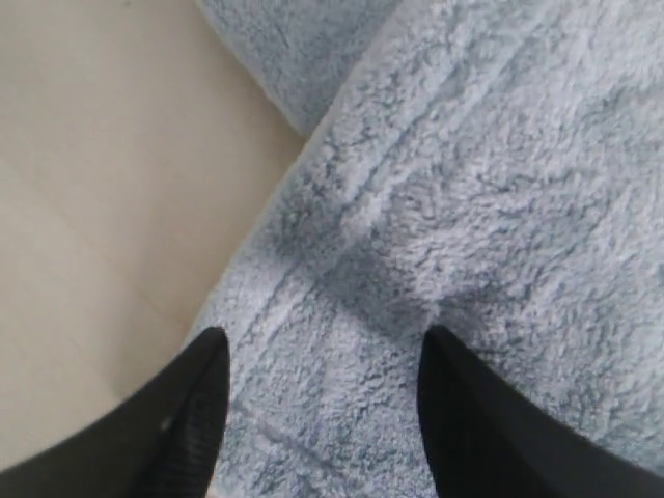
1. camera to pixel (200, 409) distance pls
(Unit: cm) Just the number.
9.2
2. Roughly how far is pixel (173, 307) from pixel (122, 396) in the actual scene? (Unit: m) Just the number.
0.029
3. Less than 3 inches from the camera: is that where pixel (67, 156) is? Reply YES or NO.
NO
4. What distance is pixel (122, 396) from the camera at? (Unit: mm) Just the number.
151
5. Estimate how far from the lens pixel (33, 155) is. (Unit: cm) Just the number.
15.5
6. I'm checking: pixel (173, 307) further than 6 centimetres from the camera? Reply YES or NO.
YES
